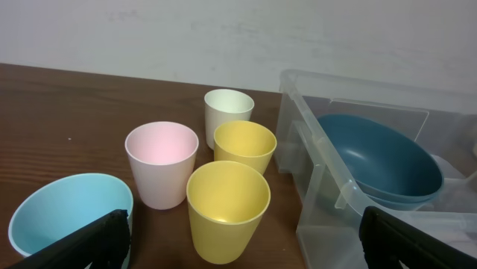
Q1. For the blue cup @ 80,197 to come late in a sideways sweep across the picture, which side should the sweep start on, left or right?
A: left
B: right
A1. B

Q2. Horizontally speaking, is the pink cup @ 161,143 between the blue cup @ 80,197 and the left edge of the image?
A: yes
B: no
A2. B

